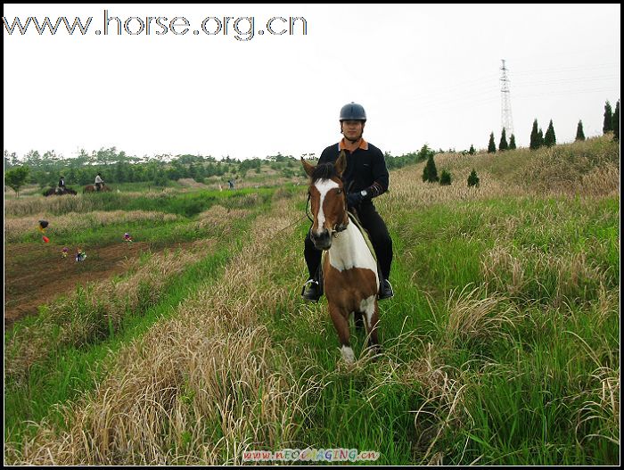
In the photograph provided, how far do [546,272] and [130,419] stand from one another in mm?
5055

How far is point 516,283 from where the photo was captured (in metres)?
4.26

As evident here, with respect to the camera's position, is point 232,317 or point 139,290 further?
point 139,290

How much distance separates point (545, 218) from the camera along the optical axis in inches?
269

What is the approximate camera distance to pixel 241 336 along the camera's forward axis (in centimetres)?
376

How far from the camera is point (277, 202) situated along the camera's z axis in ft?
78.0

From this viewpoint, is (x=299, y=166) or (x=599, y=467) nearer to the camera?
(x=599, y=467)

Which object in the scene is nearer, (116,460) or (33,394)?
(116,460)

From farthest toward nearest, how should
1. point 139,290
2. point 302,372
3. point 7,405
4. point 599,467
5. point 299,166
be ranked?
point 299,166 > point 139,290 > point 7,405 > point 302,372 > point 599,467

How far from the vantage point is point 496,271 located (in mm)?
4621

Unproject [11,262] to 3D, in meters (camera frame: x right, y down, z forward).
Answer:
(-11.39, 1.05, 12.21)

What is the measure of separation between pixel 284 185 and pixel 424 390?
40.0m

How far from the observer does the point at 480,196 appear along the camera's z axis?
11.6 m

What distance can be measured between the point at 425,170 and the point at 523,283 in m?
21.3

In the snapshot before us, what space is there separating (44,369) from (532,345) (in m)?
6.57

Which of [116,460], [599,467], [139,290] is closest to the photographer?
[599,467]

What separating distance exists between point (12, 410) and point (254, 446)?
11.6ft

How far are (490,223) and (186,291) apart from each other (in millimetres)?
6974

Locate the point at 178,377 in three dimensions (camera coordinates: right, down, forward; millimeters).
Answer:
(-1321, 1414, 3195)

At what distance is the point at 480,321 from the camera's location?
3439mm

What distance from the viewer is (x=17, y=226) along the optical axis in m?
17.6

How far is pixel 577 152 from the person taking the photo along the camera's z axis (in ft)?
60.2

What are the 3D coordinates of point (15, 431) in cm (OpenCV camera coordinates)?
(-315, 208, 342)
